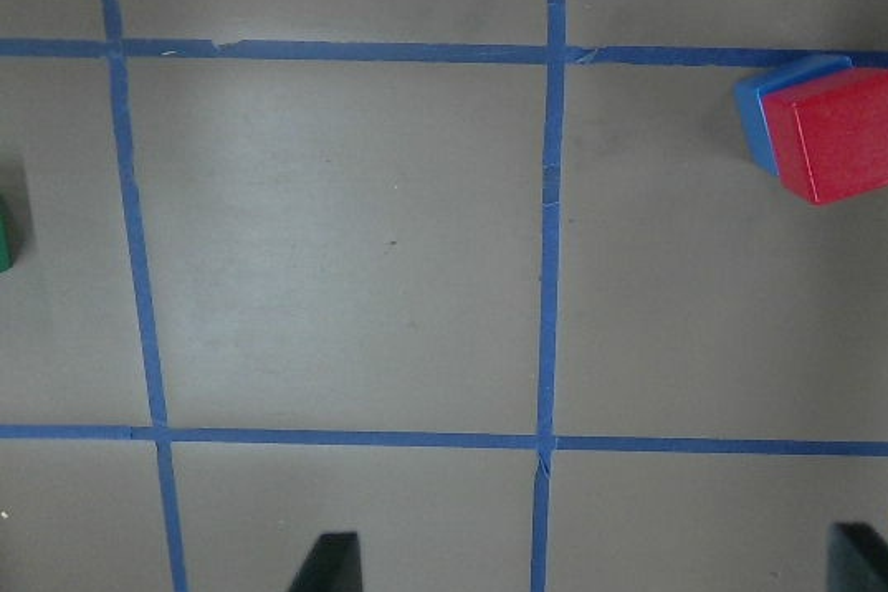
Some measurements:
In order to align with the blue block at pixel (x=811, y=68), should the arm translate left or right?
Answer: right
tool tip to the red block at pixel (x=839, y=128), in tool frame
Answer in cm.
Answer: right: 12.4 cm / up: 9.9 cm / forward: 19.5 cm
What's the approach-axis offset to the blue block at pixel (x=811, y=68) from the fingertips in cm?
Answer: 24.1 cm
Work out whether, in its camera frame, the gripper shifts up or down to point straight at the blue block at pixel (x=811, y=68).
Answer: up
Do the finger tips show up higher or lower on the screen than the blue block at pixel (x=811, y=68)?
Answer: lower
